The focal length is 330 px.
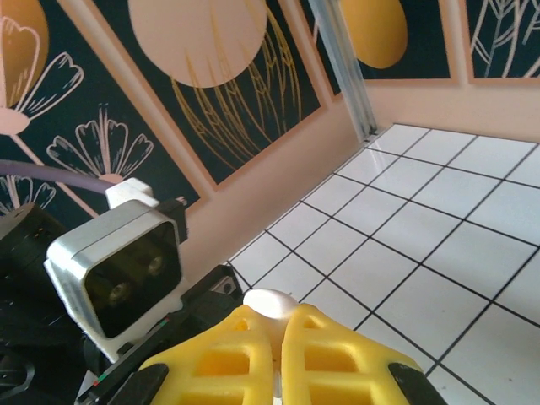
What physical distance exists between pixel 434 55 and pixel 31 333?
0.684m

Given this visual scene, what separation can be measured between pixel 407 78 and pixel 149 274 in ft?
2.277

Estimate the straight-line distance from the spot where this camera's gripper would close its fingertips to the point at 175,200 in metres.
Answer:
0.086

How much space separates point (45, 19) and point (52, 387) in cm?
52.8

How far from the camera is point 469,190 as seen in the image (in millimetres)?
534

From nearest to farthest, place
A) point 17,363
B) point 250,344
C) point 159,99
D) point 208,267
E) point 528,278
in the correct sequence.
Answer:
point 250,344 < point 17,363 < point 528,278 < point 159,99 < point 208,267

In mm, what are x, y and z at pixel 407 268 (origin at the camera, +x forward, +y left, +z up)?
(477, -199, -90)

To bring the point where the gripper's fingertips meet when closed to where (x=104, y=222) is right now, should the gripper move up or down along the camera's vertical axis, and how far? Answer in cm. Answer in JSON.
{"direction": "up", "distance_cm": 2.8}

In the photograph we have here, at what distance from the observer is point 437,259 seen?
466 millimetres

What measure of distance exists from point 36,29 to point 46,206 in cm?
27.2

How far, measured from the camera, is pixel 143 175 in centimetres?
62.5

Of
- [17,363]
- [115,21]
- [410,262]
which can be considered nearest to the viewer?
[17,363]

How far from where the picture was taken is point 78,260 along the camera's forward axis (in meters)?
0.110

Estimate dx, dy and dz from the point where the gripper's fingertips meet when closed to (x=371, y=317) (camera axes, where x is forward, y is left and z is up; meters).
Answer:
(0.352, -0.135, -0.115)

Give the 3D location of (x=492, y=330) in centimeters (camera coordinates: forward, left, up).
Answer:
(37.0, -24.9, -13.9)

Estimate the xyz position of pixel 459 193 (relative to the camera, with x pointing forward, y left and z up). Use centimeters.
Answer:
(53.7, -30.8, 2.0)

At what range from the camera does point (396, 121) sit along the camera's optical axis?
30.60 inches

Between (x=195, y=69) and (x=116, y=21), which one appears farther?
(x=195, y=69)

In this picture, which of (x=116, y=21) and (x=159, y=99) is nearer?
(x=116, y=21)

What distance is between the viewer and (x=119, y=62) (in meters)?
0.553

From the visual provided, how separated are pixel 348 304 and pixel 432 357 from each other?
0.129 m

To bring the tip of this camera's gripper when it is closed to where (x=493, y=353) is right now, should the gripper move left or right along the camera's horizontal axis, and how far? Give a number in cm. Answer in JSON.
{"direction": "right", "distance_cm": 23.7}

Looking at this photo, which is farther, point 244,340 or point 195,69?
point 195,69

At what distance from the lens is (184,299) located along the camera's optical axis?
178mm

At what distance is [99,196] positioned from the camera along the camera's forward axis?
1.950 ft

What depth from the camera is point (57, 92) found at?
0.523 meters

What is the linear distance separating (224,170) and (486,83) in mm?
499
